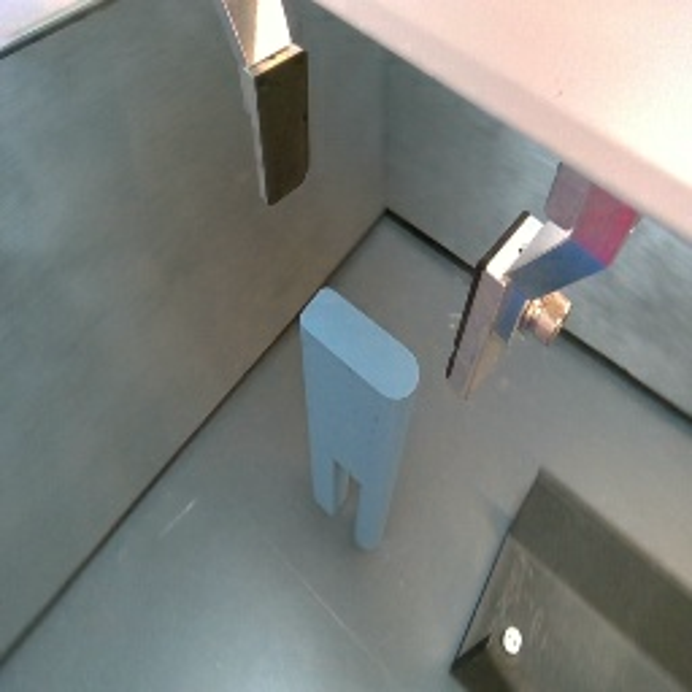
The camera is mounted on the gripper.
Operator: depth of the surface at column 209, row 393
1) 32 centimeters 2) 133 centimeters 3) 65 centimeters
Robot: 1
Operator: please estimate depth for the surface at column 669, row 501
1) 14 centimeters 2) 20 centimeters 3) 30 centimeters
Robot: 3
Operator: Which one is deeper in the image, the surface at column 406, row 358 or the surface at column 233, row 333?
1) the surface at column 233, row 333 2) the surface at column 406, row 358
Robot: 1
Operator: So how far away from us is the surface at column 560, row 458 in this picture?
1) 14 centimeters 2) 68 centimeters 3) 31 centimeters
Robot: 3
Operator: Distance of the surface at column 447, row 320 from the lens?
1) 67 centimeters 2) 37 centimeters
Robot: 2
